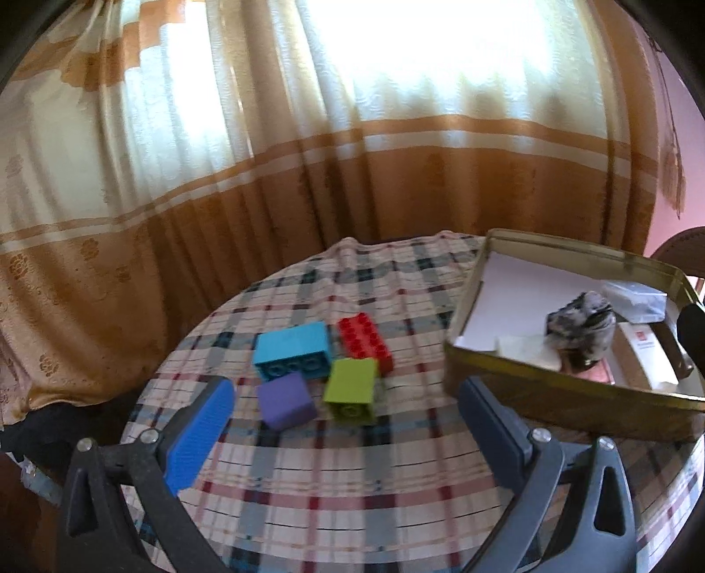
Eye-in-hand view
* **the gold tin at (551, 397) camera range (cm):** 12.4
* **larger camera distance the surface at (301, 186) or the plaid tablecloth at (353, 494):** surface at (301, 186)
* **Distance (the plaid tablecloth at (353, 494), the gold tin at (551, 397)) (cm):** 13.9
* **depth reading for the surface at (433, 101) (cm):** 38.1
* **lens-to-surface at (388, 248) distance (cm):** 37.5
